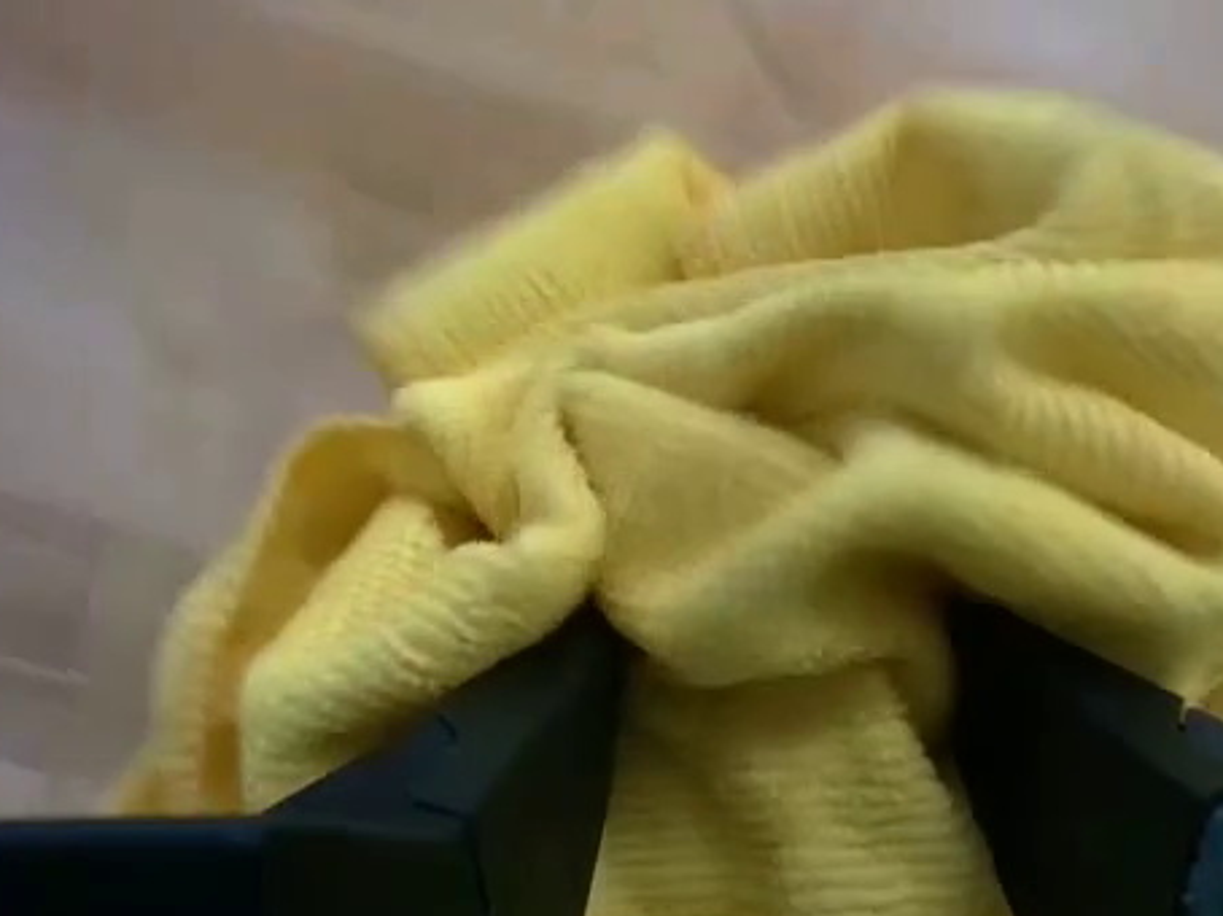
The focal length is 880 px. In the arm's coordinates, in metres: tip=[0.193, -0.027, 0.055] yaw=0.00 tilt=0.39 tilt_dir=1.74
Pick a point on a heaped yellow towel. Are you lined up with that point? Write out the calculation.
Heaped yellow towel: at (855, 486)
Going straight down, the gripper lands at: (792, 637)
Error right in the image ≈ 0.005 m
Error up in the image ≈ 0.018 m
Image right, in the arm's axes = (cos(yaw), sin(yaw)) = (cos(0.00), sin(0.00)) = (1.000, 0.000)
Image up, in the arm's axes = (-sin(yaw), cos(yaw)) = (0.000, 1.000)
Move = error right × image right + error up × image up = 0.005 × (1.000, 0.000) + 0.018 × (0.000, 1.000) = (0.005, 0.018) m
Target = tip + move = (0.193, -0.027) + (0.005, 0.018) = (0.198, -0.009) m
Distance to move = √(0.005² + 0.018²) = 0.019 m
Lined up (within 0.02 m)? 0.019 < 0.02, so yes
